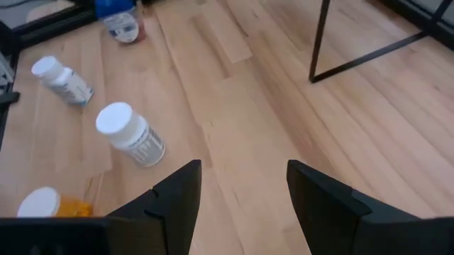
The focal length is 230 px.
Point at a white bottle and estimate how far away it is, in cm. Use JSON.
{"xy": [135, 138], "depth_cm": 27.4}
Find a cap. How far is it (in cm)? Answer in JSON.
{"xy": [40, 205], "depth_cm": 25.3}
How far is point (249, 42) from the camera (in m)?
0.423
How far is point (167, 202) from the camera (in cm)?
6.6
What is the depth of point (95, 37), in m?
0.519
